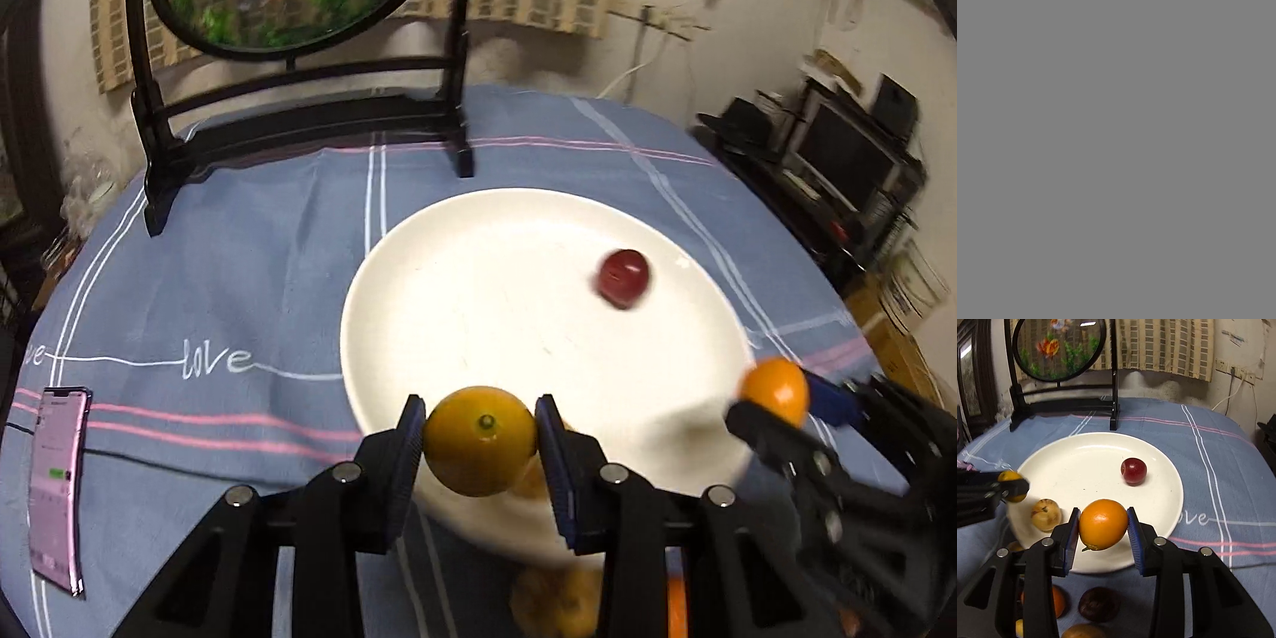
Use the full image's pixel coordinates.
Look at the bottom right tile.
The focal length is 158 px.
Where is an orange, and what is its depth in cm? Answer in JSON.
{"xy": [1103, 524], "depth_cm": 9.6}
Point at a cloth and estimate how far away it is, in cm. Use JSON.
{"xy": [1235, 484], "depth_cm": 21.3}
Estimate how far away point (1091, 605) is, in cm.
11.0
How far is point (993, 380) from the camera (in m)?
1.07
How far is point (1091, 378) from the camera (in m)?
0.94
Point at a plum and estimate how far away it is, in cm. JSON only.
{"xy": [1133, 471], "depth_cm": 22.3}
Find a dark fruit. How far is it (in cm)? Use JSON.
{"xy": [1099, 603], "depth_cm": 11.0}
